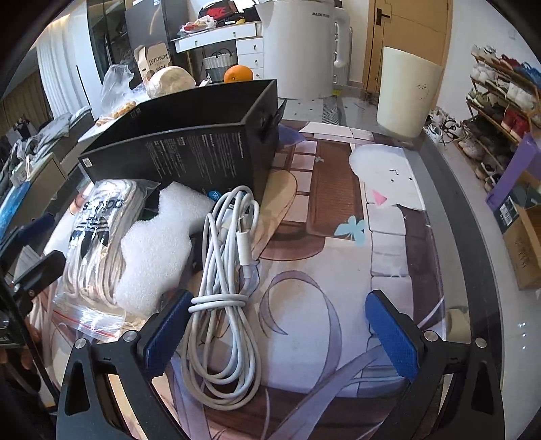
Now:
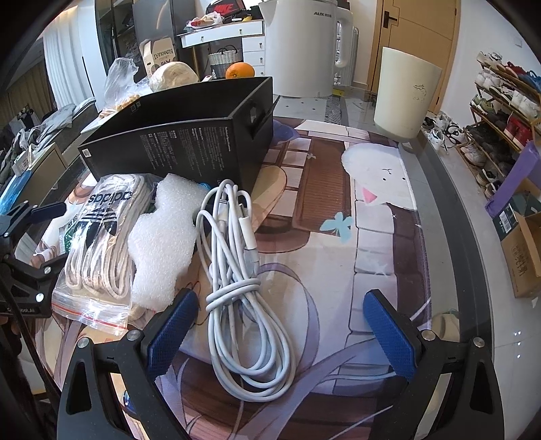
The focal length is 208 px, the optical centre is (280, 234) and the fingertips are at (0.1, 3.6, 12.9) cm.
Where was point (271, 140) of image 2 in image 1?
[277, 144]
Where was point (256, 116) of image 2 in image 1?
[264, 121]
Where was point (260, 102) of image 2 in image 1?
[267, 106]
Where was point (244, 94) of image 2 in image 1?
[253, 98]
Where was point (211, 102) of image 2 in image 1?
[216, 107]
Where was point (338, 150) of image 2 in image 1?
[345, 152]
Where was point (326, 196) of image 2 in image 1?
[337, 200]
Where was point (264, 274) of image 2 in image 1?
[282, 282]
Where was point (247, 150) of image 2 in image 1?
[259, 155]
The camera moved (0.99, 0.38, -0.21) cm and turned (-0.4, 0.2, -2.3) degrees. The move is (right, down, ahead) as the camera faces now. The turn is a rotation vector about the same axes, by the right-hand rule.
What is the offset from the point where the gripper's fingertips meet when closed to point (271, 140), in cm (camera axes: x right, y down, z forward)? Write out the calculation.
Same point in image 1: (277, 144)
Lens distortion: small
Corrected for the turn = (277, 144) rotated by (0.4, -0.2, 2.3) degrees = (280, 142)
Shift in x = 280 - 271 = 9 px, too small to triangulate
Estimated depth: about 21.7 cm
Right of the camera: about -1.0 cm
Down from the camera: about -10.5 cm
Offset = (right, down, depth) - fingertips = (-1.0, -10.5, 21.7) - (0.1, 3.6, 12.9) = (-1.1, -14.1, 8.8) cm
Between the fingers? no
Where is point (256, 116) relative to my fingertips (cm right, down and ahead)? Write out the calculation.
Same point in image 1: (264, 121)
Lens distortion: too large to triangulate
Estimated depth: about 14.1 cm
Right of the camera: about -1.9 cm
Down from the camera: about -9.1 cm
Offset = (right, down, depth) - fingertips = (-1.9, -9.1, 14.1) - (0.1, 3.6, 12.9) = (-2.0, -12.7, 1.2) cm
Between the fingers? no
